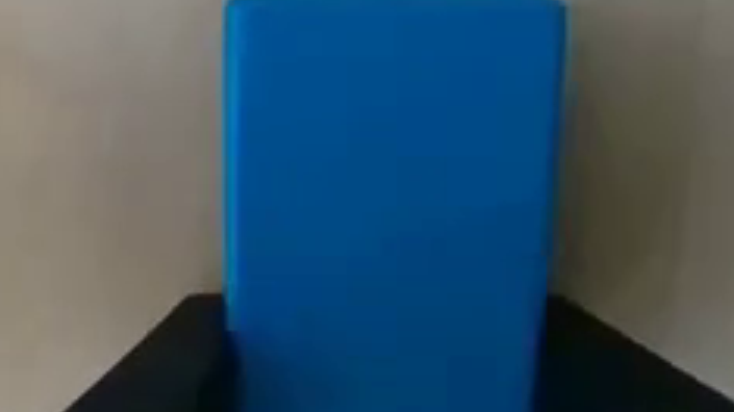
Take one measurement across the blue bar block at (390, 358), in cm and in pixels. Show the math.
Actual size ≈ 2.5 cm
Edge pixels: (238, 358), (535, 358)
Apparent size = 535 - 238 = 297 px
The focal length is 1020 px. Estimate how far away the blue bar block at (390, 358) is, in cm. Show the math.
Depth = focal length * actual size / apparent size = 1020 * 2.5 / 297 = 8.6 cm
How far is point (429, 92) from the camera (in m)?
0.081
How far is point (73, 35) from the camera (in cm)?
9.4
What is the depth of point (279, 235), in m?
0.085
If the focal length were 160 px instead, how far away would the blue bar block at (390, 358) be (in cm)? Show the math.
Depth = focal length * actual size / apparent size = 160 * 2.5 / 297 = 1.3 cm
